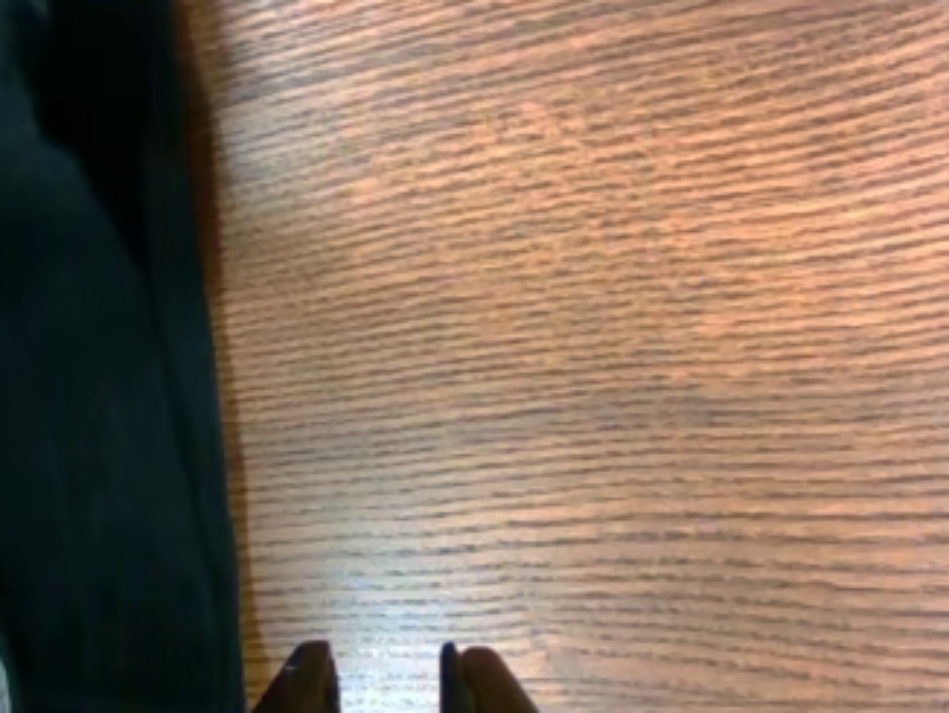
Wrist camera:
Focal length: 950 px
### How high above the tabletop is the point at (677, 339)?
Relative to the tabletop, the height of the point at (677, 339) is 0 millimetres.

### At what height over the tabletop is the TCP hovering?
The tool tip's height over the tabletop is 63 millimetres.

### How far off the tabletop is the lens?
The camera is 140 millimetres above the tabletop.

